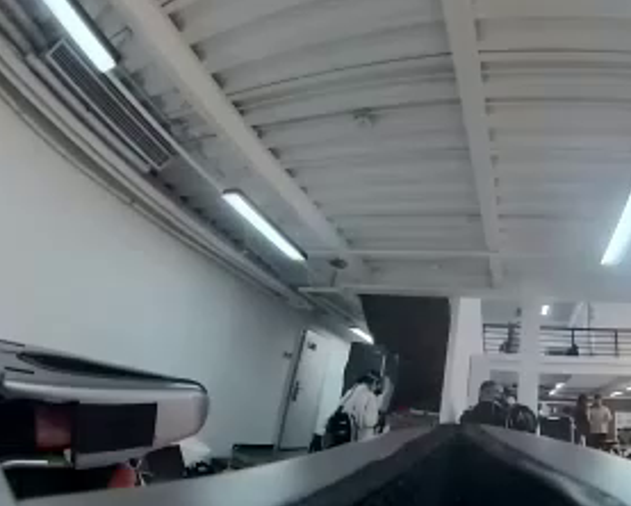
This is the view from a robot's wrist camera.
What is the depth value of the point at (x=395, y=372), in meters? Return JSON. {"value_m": 4.21}
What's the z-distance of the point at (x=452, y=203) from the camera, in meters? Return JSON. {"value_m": 2.60}
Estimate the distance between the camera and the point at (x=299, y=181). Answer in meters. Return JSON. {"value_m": 3.01}
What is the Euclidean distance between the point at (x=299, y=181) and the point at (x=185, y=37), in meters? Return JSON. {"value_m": 1.38}
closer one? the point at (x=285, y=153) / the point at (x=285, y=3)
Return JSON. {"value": "point at (x=285, y=3)"}
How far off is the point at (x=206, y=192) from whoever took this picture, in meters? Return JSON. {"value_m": 3.67}
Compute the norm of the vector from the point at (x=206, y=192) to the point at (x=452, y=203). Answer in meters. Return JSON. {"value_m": 2.43}
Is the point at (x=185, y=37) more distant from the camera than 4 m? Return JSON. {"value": false}
